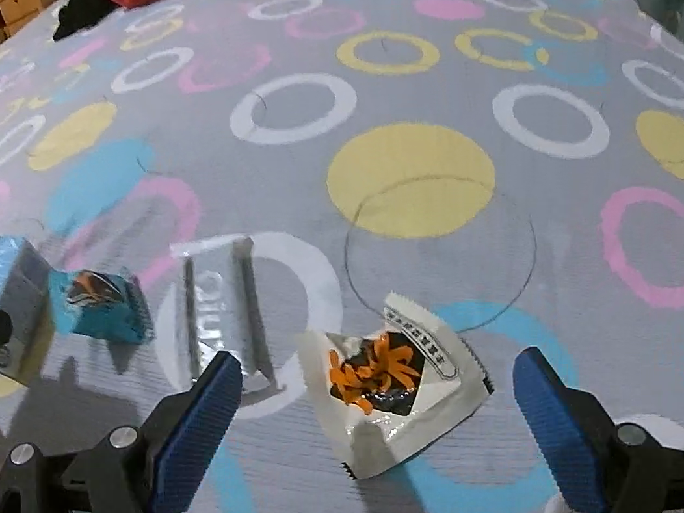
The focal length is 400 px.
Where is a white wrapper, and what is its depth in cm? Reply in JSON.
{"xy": [372, 439], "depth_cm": 15.7}
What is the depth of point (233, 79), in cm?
34.8
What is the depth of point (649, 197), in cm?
24.6
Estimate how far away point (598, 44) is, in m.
0.413
